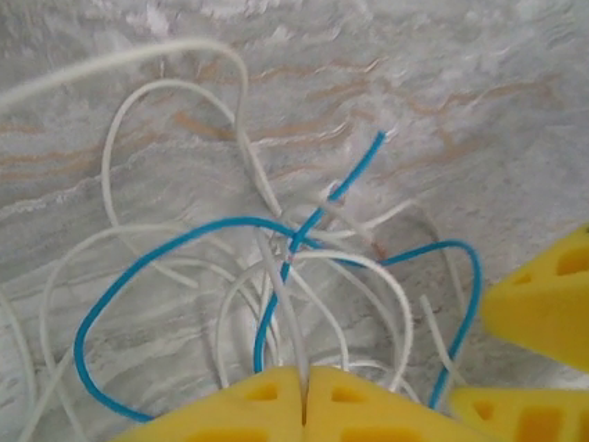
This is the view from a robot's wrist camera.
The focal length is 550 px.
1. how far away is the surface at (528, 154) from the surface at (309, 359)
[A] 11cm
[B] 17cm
[A]
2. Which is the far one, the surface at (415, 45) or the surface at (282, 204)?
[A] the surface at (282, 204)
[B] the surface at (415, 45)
[B]
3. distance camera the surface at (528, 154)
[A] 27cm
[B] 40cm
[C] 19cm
[C]
